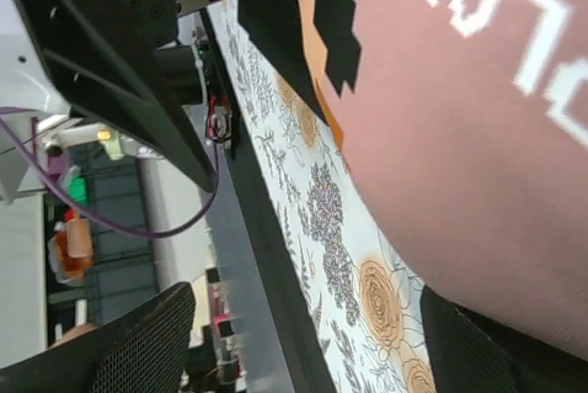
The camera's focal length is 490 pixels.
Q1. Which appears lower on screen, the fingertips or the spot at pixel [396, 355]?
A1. the spot at pixel [396, 355]

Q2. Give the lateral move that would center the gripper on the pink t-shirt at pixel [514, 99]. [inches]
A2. 1.3 in right

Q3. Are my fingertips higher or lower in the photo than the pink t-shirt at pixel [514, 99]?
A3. lower

